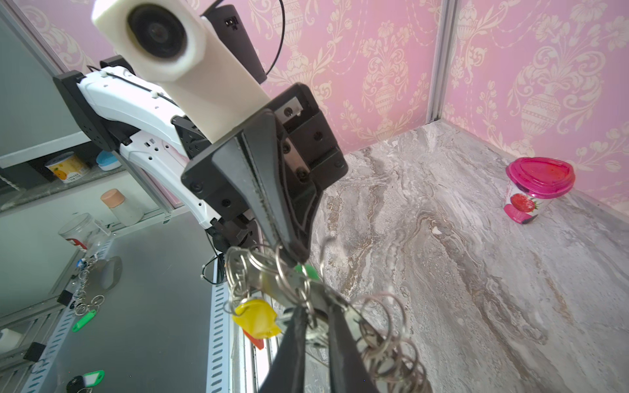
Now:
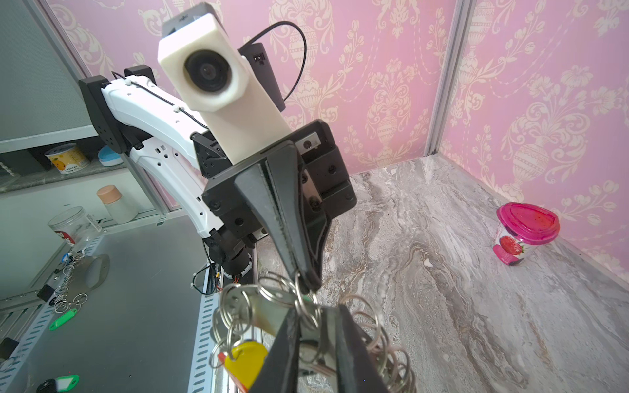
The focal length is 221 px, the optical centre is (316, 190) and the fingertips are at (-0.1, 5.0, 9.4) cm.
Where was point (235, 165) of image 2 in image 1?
[214, 143]
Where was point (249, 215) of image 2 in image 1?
[235, 195]
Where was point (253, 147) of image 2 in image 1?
[230, 121]
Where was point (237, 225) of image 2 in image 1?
[225, 207]
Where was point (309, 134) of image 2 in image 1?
[289, 100]
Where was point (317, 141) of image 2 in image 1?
[299, 107]
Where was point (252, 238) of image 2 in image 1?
[243, 219]
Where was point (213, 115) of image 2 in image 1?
[175, 86]
